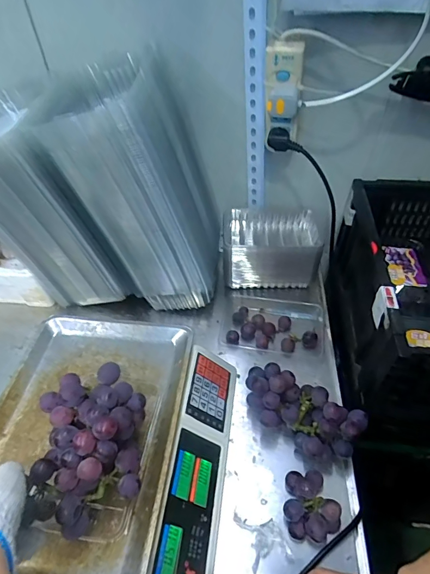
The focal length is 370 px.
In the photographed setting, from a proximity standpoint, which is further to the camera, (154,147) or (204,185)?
(204,185)

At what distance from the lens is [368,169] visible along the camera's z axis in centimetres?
69.5

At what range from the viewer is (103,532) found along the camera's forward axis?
40.1cm

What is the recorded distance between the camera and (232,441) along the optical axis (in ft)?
1.88

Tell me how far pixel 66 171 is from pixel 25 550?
0.43 m

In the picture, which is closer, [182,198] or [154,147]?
[154,147]

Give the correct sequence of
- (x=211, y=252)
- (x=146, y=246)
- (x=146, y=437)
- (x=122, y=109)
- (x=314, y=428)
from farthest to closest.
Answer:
1. (x=211, y=252)
2. (x=146, y=246)
3. (x=314, y=428)
4. (x=146, y=437)
5. (x=122, y=109)

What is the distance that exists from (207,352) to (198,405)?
0.311 feet

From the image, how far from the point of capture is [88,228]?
588mm

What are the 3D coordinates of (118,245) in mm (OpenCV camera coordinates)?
(-160, -69, 611)

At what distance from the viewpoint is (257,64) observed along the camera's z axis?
575mm

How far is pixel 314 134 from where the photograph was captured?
25.08 inches

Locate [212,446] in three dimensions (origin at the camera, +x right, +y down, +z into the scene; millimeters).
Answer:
(-4, 231, 533)

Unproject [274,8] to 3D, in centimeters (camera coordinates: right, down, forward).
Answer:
(8.0, -37.6, 49.5)

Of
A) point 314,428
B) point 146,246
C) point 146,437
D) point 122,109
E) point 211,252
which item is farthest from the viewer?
point 211,252

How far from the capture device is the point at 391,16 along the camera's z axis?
0.49 metres

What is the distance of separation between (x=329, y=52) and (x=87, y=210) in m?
0.43

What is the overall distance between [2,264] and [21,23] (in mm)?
476

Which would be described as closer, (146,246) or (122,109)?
(122,109)

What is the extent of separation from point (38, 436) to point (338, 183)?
0.68 m

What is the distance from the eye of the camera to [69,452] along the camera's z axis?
0.38 m

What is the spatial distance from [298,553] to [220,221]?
1.832 feet

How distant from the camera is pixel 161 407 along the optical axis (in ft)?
1.64
